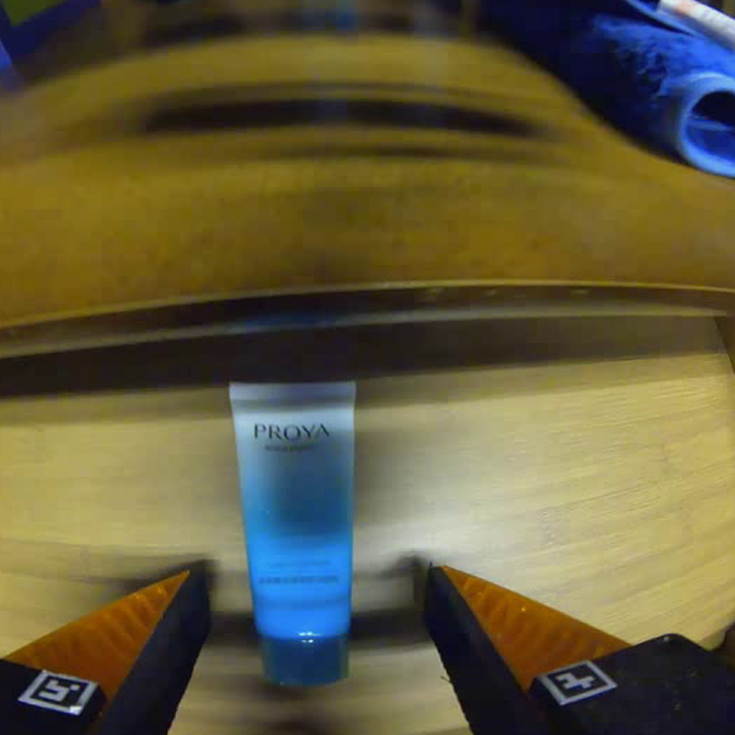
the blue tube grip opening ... 3.3 cm
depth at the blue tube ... 13.1 cm
